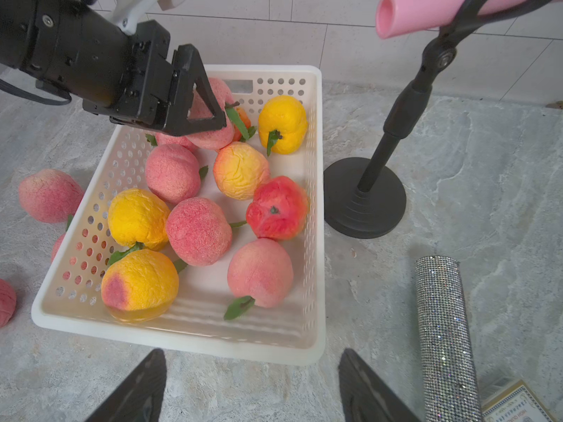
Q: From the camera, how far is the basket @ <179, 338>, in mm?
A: 178 mm or so.
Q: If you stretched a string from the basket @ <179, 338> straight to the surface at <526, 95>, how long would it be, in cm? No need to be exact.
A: approx 62 cm
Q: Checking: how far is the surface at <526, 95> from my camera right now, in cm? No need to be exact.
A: 46 cm, roughly.
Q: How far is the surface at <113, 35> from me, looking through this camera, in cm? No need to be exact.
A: It's 16 cm away.
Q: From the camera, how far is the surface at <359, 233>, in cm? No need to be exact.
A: I'd say 31 cm.
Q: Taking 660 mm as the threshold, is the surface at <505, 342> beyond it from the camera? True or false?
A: False
